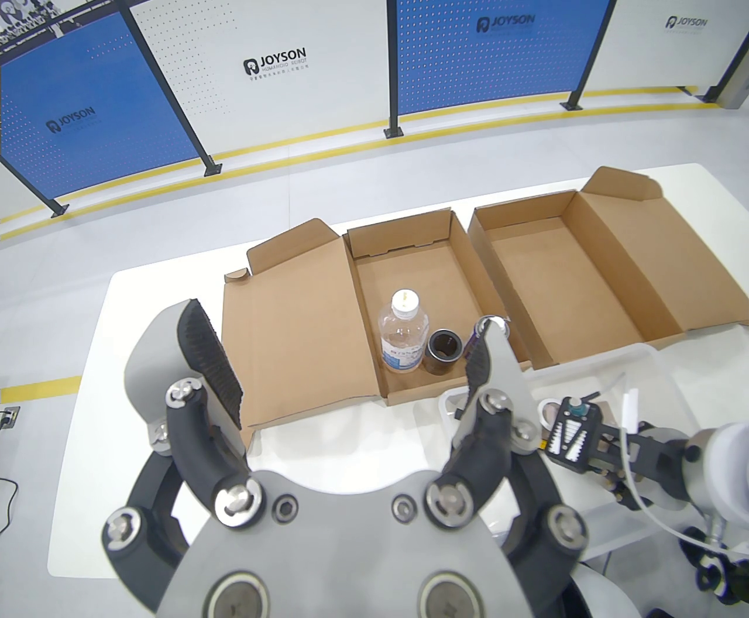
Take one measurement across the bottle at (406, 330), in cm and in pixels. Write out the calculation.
Physical size ≈ 6.0 cm
Edge pixels: (380, 334), (428, 327)
Size in pixels = √((428 - 380)² + (334 - 327)²) = 49 px
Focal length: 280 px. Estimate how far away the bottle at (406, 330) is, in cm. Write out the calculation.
Depth = focal length × physical size / size in pixels = 280 × 6.0 / 49 = 34.3 cm
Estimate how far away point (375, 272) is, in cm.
55.8
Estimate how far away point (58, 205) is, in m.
2.243
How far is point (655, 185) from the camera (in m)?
0.557
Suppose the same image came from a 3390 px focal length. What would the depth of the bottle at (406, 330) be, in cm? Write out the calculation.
Depth = focal length × physical size / size in pixels = 3390 × 6.0 / 49 = 415.1 cm
